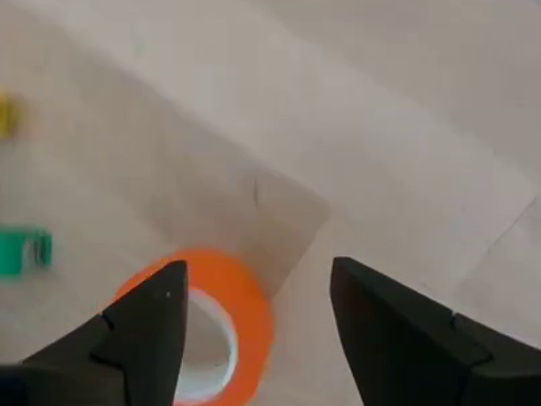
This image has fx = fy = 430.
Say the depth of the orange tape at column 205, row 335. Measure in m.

The depth is 0.177 metres.

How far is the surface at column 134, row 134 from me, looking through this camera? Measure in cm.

About 17.3 centimetres.

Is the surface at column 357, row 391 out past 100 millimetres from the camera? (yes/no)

Yes

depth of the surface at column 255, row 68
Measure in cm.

That's 16.4 centimetres.

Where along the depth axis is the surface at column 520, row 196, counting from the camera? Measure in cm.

I'd estimate 15.7 centimetres.

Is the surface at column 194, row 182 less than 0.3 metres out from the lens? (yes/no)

Yes

